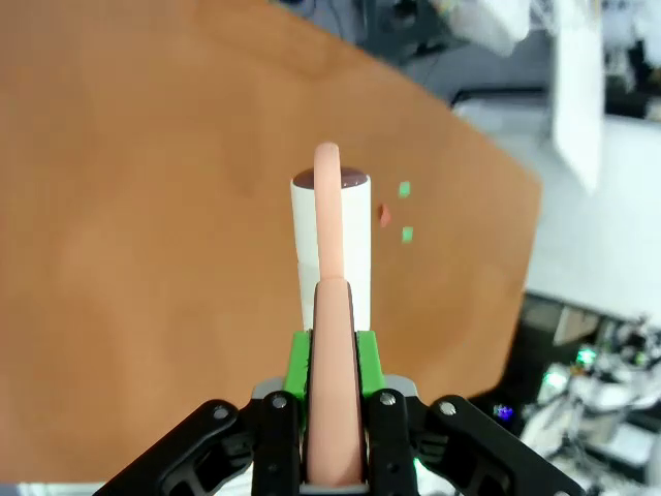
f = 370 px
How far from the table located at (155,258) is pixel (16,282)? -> 0.147 metres
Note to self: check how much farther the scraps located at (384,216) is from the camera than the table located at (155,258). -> 0.179 metres
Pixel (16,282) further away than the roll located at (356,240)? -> yes
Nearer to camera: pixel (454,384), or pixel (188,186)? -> pixel (188,186)
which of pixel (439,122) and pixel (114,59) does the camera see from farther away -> pixel (439,122)
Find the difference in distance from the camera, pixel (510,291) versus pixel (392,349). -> 0.258 metres
